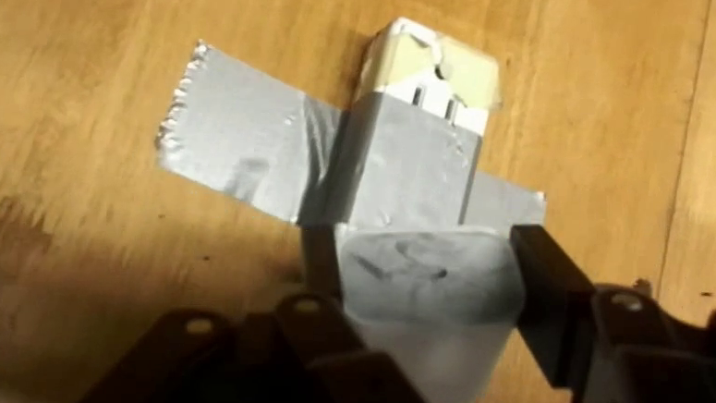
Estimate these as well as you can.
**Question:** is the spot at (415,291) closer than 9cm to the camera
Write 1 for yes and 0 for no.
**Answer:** 0

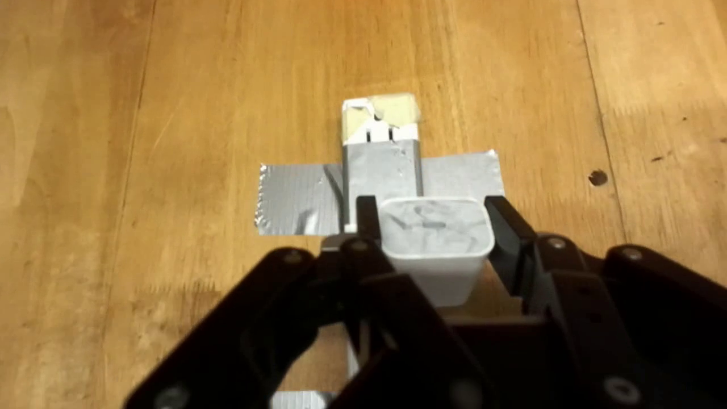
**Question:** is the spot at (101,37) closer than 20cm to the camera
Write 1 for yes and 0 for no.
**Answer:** 0

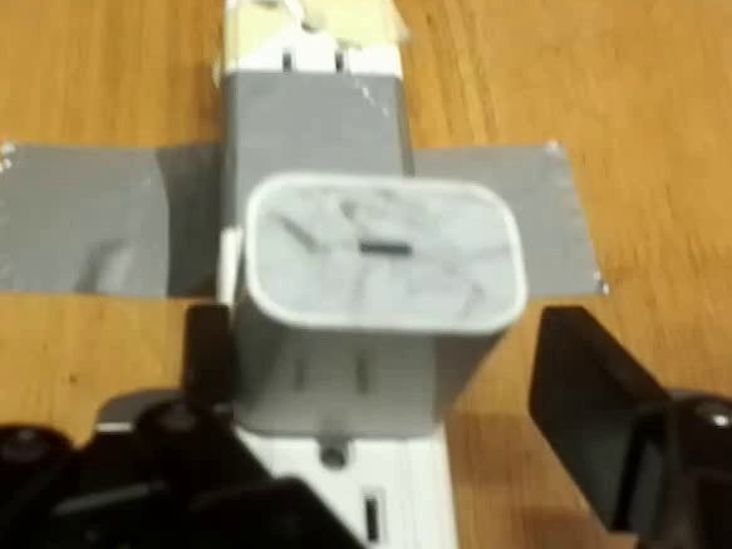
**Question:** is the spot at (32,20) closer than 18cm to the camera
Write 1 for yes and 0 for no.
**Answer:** 0

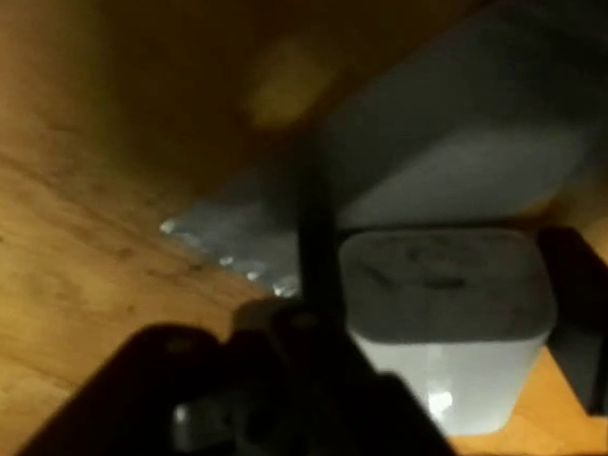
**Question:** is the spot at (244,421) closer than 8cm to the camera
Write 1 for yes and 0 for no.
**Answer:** 0

